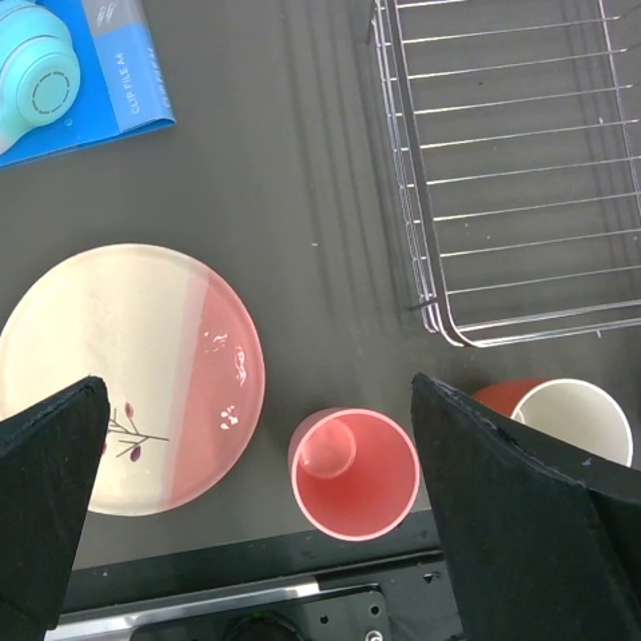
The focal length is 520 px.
Input: Suppose the picture is shown in a mirror. Does the dish rack located at 530,107 then appear on the right? Answer in JSON.
Output: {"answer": "no"}
Input: From which side should air be blown at the cream-and-pink plate located at 142,317 to move it toward the photo's middle, right or left? Answer in JSON.
Output: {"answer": "left"}
